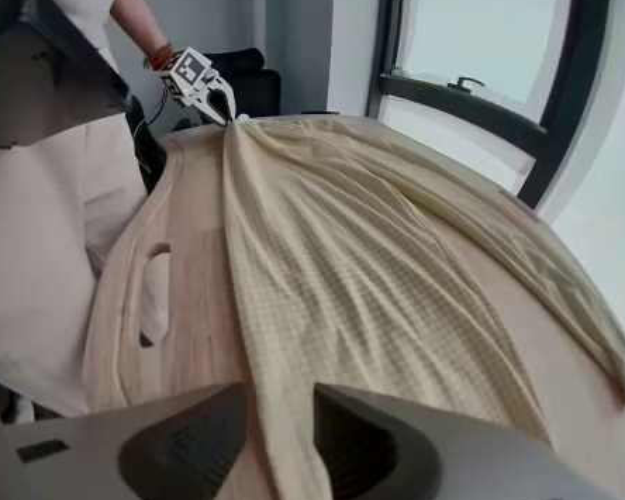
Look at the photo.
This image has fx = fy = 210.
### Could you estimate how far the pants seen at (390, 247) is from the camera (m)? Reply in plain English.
The pants seen at (390, 247) is at a depth of 0.218 m.

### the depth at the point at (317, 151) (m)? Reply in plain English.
The point at (317, 151) is at a depth of 0.395 m.

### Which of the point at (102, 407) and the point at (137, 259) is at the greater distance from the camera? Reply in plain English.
In this photo, of the point at (102, 407) and the point at (137, 259), the more distant one is the point at (137, 259).

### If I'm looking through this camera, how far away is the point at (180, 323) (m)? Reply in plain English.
The range from the camera to the point at (180, 323) is 0.135 m.

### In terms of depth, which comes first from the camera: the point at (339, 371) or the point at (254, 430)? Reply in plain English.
Between the point at (339, 371) and the point at (254, 430), the one more in the foreground is the point at (254, 430).

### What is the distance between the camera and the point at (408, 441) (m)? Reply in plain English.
The point at (408, 441) appears at a camera distance of 0.044 m.

